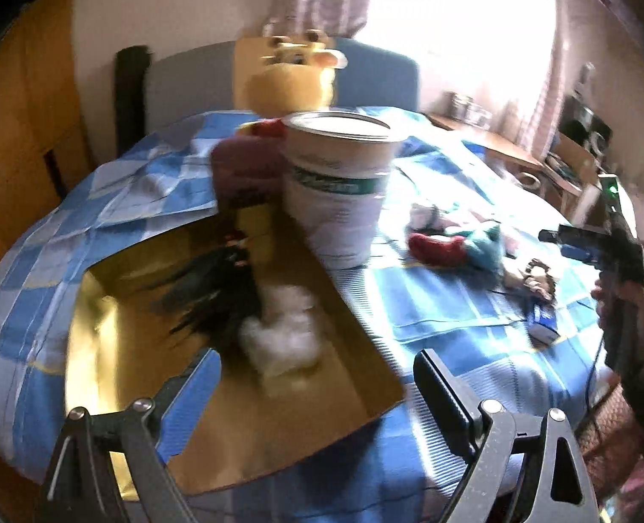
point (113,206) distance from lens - 42 centimetres
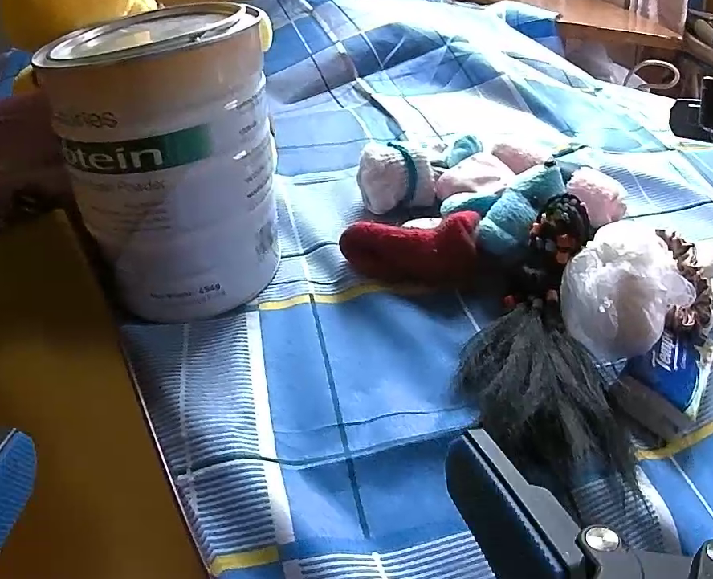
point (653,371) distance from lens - 23 centimetres
